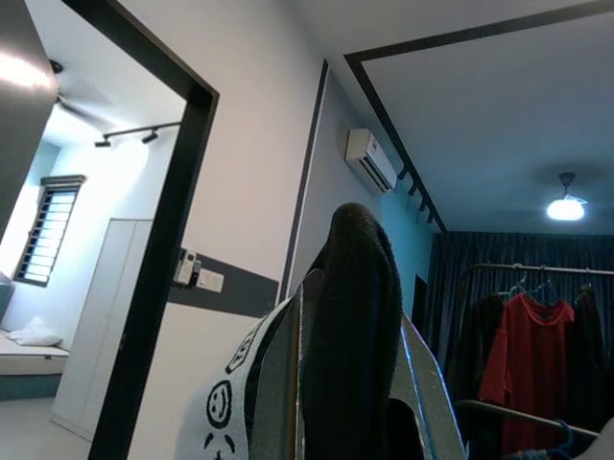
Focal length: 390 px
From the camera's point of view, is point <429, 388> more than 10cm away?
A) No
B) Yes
A) No
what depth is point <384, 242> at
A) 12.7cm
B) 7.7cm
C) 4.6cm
B) 7.7cm
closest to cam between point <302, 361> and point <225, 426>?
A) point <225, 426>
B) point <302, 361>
B) point <302, 361>
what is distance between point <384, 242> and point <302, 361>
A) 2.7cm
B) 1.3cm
A) 2.7cm
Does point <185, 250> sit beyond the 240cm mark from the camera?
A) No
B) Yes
A) No
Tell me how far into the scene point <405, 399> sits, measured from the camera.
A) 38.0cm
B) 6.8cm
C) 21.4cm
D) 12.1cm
B) 6.8cm
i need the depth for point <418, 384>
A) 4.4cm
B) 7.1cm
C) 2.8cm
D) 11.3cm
B) 7.1cm
